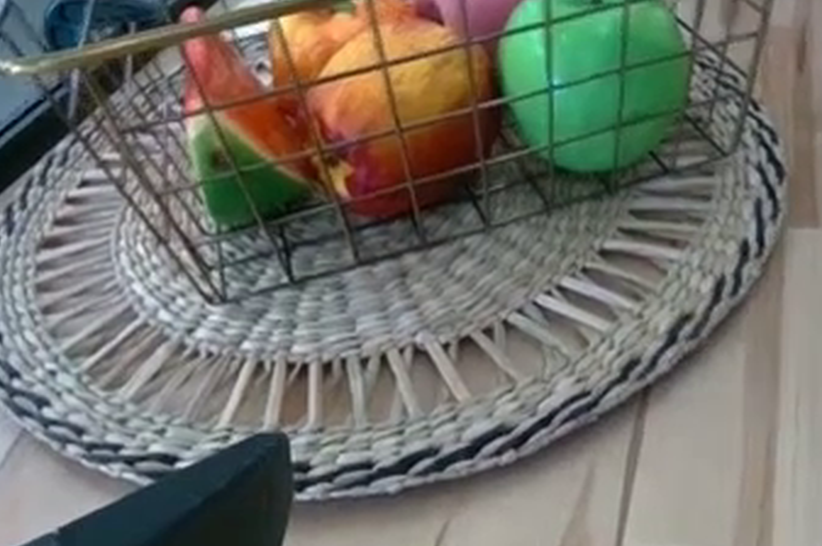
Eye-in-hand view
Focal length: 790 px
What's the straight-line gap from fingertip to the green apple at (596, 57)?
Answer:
Roughly 242 mm.
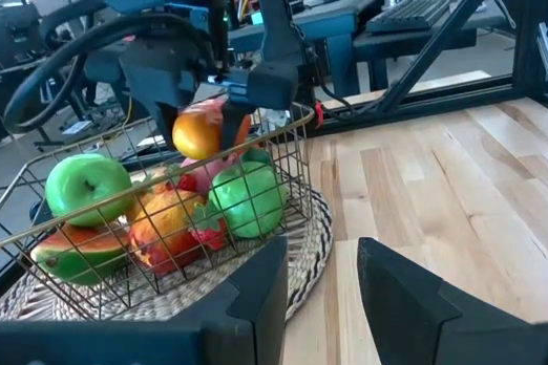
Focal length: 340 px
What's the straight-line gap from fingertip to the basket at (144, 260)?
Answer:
Roughly 277 mm.
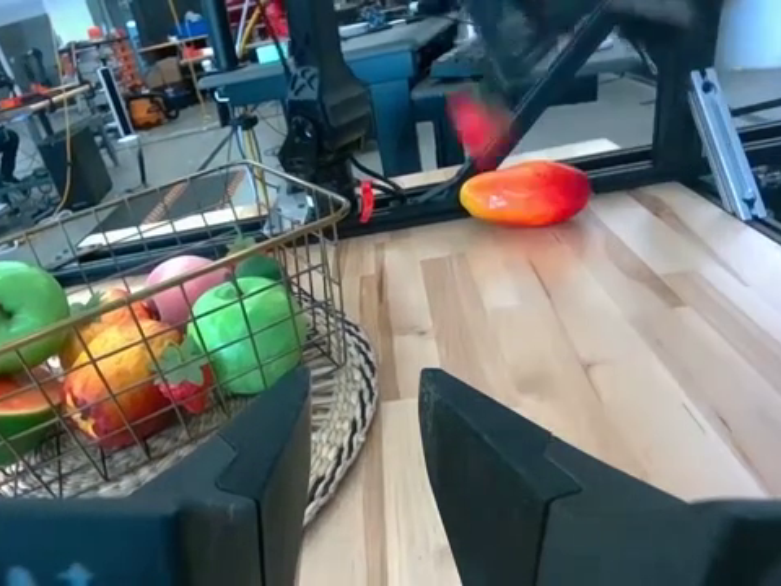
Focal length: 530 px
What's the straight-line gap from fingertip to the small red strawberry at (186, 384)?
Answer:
Roughly 256 mm.
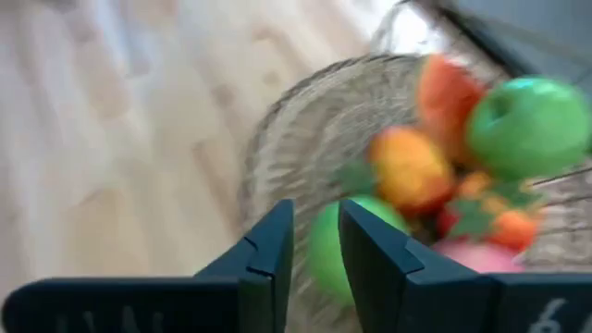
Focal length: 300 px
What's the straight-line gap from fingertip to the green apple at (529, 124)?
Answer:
Roughly 194 mm.
